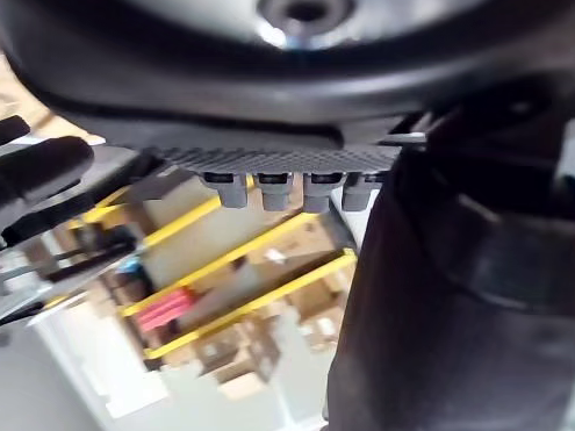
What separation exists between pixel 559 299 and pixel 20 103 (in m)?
0.658

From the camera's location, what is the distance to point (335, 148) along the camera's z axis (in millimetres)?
61

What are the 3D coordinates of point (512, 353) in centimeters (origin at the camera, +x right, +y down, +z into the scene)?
(3.0, 1.8, 4.5)

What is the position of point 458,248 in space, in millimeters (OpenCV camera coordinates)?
(22, 4, 44)

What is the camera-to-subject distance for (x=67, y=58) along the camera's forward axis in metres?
0.046

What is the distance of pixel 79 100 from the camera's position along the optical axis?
0.052 m

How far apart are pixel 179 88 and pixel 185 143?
1.7 cm

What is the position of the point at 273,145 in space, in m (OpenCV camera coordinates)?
(-0.002, -0.012, 0.063)

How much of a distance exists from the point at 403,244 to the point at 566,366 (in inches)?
1.04

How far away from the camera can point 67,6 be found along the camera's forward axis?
0.042 meters

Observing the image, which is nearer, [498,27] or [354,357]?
[498,27]

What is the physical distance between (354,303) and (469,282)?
0.076 feet

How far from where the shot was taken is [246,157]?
75mm

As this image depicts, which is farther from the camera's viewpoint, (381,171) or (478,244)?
(381,171)

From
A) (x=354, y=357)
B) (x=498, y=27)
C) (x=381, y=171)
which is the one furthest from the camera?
(x=381, y=171)

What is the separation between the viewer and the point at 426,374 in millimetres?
49

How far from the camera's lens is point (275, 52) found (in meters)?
0.044

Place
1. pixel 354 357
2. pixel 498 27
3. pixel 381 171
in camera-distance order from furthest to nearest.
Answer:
pixel 381 171, pixel 354 357, pixel 498 27

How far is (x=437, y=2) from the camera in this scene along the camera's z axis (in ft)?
0.132

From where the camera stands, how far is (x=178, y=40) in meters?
0.044

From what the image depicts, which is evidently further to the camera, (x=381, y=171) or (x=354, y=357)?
(x=381, y=171)

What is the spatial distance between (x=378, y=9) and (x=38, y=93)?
4.8 centimetres
